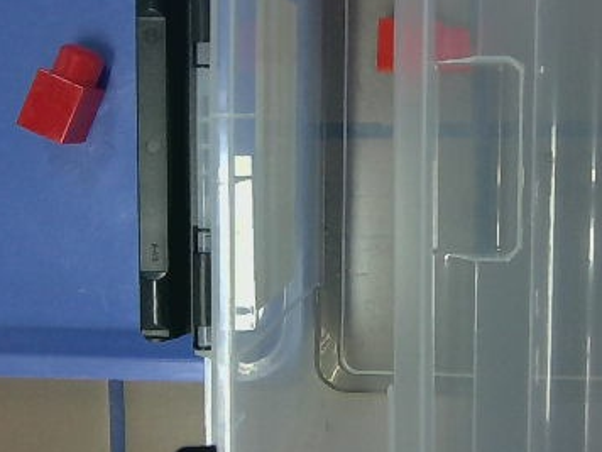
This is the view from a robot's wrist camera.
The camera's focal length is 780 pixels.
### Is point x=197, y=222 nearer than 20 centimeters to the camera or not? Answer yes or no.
No

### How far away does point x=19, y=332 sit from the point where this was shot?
53.4 centimeters

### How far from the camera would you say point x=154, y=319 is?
36.1 centimeters

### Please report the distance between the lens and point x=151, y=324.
36.1 centimeters

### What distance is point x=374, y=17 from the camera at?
47.6 centimeters

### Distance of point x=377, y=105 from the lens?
48.4 centimeters

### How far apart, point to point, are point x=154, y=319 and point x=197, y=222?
4.8 centimeters

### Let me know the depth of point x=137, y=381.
53.1 centimeters

